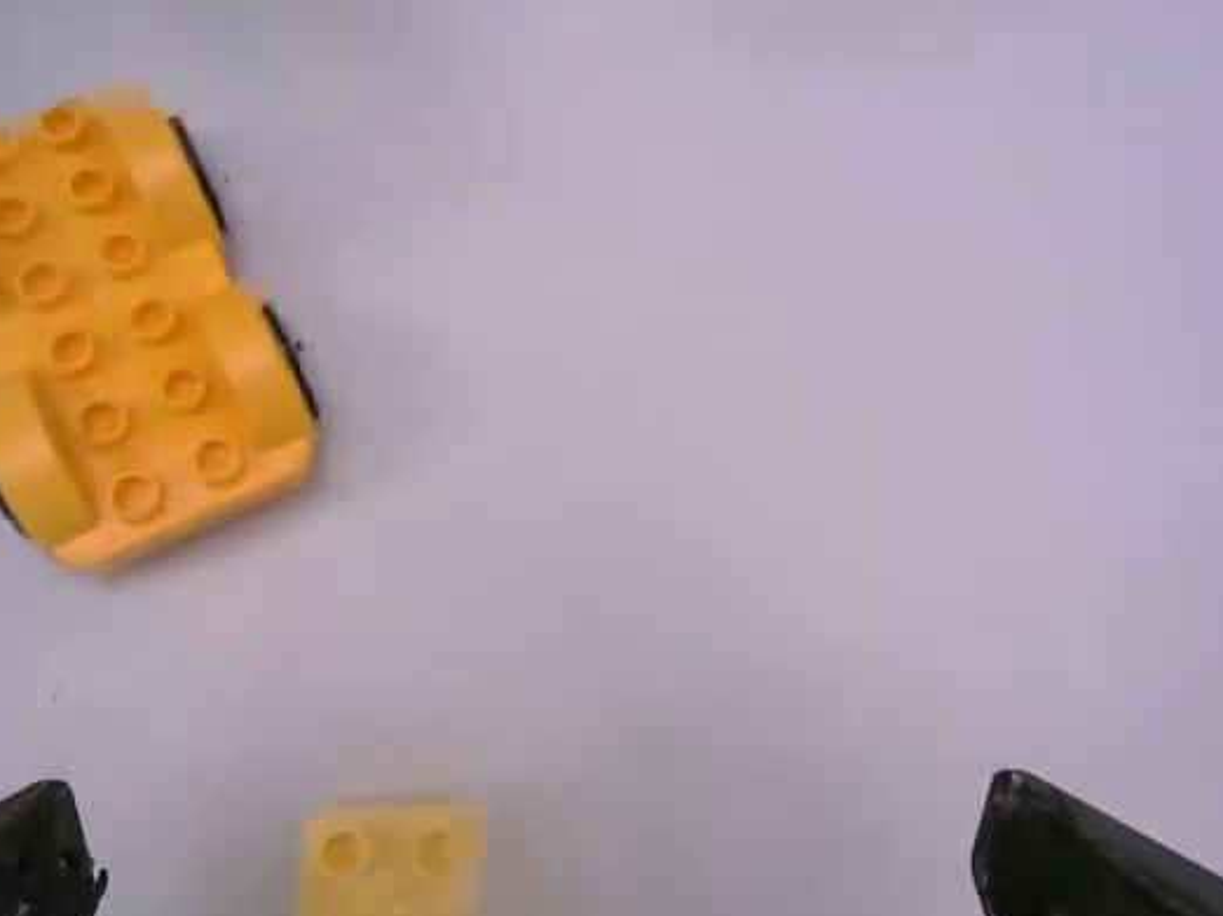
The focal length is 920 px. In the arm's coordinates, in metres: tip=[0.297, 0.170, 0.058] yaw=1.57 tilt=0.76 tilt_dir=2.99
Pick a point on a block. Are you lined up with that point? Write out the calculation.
Block: pixel (387, 914)
Where the gripper would land if it went straight down: (469, 802)
Offset right in the image ≈ -0.015 m
Offset up in the image ≈ -0.018 m
Image right, in the arm's axes = (cos(yaw), sin(yaw)) = (cos(1.57), sin(1.57)) = (0.001, 1.000)
Image up, in the arm's axes = (-sin(yaw), cos(yaw)) = (-1.000, 0.001)
Move = offset right · image right + offset up · image up = -0.015 · (0.001, 1.000) + (-0.018) · (-1.000, 0.001) = (0.018, -0.015) m
New position = tip + move = (0.297, 0.170) + (0.018, -0.015) = (0.315, 0.155) m
Length of the move = √(0.018² + (-0.015)²) = 0.023 m
Lined up (within 0.02 m)? 0.023 ≥ 0.02, so no
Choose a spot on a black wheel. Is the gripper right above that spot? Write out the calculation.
Black wheel: pixel (179, 125)
Where the gripper would land if it went straight down: (469, 802)
Offset right in the image ≈ -0.065 m
Offset up in the image ≈ 0.137 m
Image right, in the arm's axes = (cos(yaw), sin(yaw)) = (cos(1.57), sin(1.57)) = (0.001, 1.000)
Image up, in the arm's axes = (-sin(yaw), cos(yaw)) = (-1.000, 0.001)
Move = offset right · image right + offset up · image up = -0.065 · (0.001, 1.000) + 0.137 · (-1.000, 0.001) = (-0.137, -0.065) m
New position = tip + move = (0.297, 0.170) + (-0.137, -0.065) = (0.160, 0.105) m
Length of the move = √((-0.137)² + (-0.065)²) = 0.152 m
Lined up (within 0.02 m)? 0.152 ≥ 0.02, so no
